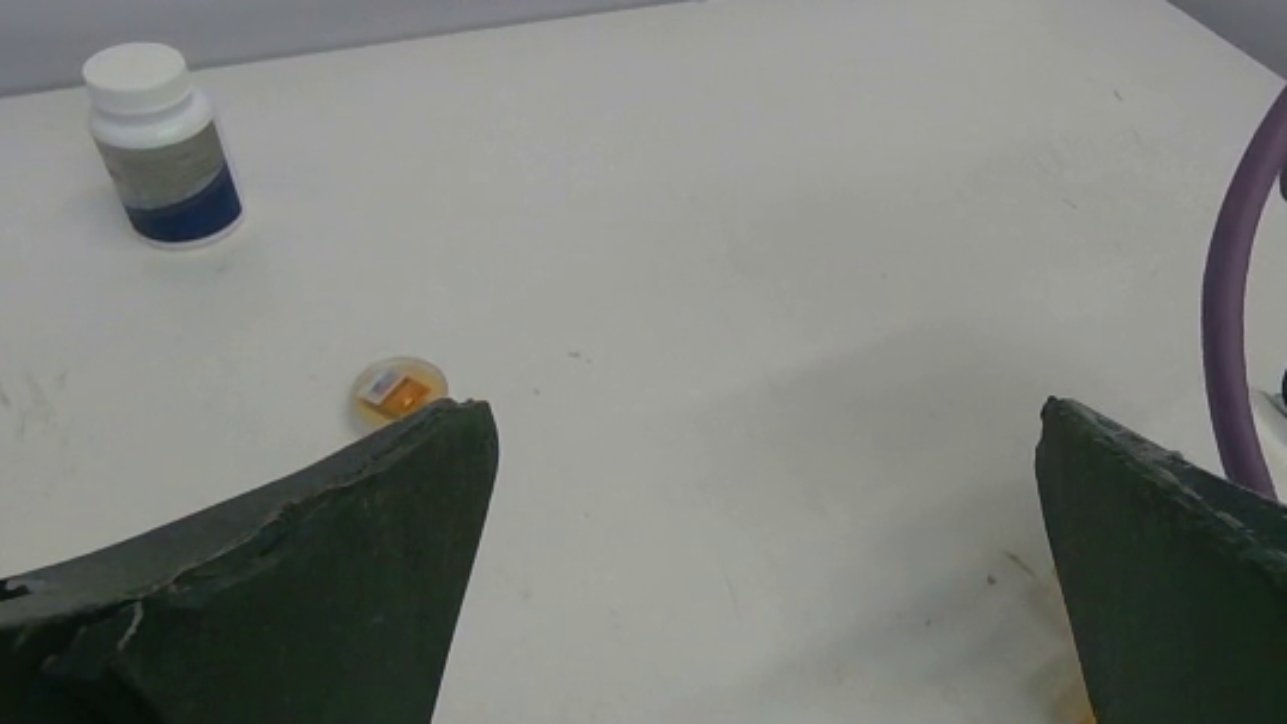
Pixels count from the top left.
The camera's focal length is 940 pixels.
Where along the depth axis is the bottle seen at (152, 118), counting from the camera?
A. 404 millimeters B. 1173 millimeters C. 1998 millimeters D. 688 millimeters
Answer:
A. 404 millimeters
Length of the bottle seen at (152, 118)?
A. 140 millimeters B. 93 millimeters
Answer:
B. 93 millimeters
